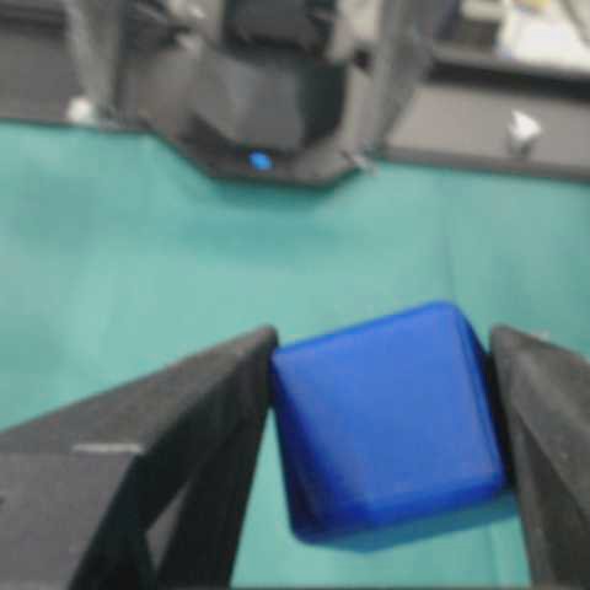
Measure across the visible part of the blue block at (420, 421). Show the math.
Physical size ≈ 3.8 cm
Opposite edges: (279, 453), (497, 405)
Apparent size = sqrt((497 - 279)^2 + (453 - 405)^2) = 223 px
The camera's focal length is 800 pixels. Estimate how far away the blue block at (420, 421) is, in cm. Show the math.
Depth = focal length * physical size / apparent size = 800 * 3.8 / 223 = 13.6 cm
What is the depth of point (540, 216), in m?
0.590
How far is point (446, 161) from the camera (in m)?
0.602
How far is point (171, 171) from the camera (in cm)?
55.2
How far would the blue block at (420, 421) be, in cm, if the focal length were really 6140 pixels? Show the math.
Depth = focal length * physical size / apparent size = 6140 * 3.8 / 223 = 104.6 cm
